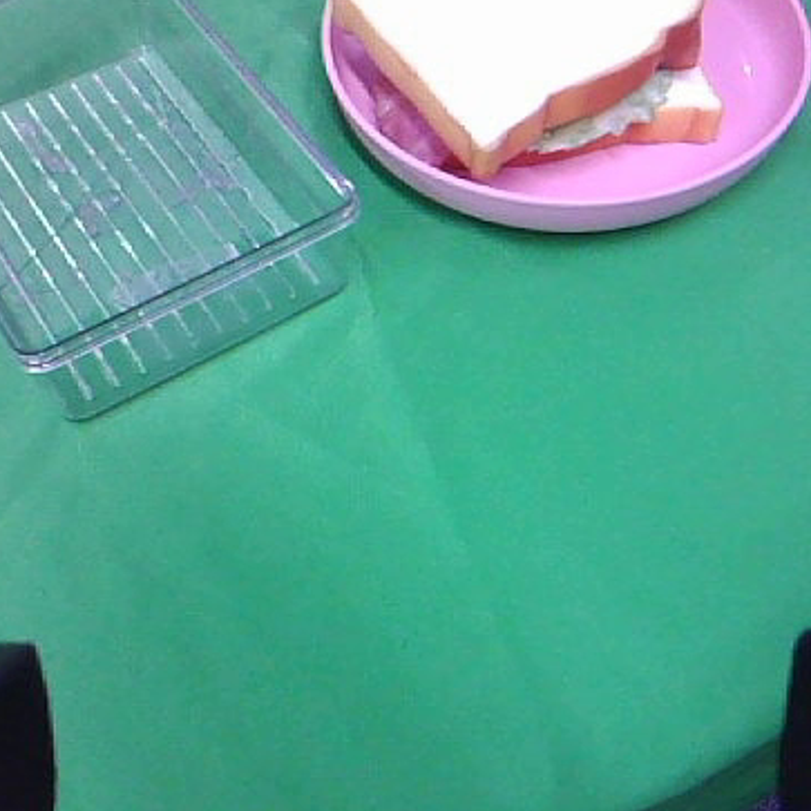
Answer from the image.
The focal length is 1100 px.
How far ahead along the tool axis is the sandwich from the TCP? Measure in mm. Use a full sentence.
Counting only the direction the gripper points, the sandwich is ahead of the jaw tips by 390mm.
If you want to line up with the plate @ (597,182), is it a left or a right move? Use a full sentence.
Relative to the gripper, the plate is on the right.
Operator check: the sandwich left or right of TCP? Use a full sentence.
In the photo, the sandwich is found to the right of the gripper.
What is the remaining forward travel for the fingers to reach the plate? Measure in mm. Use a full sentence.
In the pointing direction, the distance still to close between the jaws and the plate is 369mm.
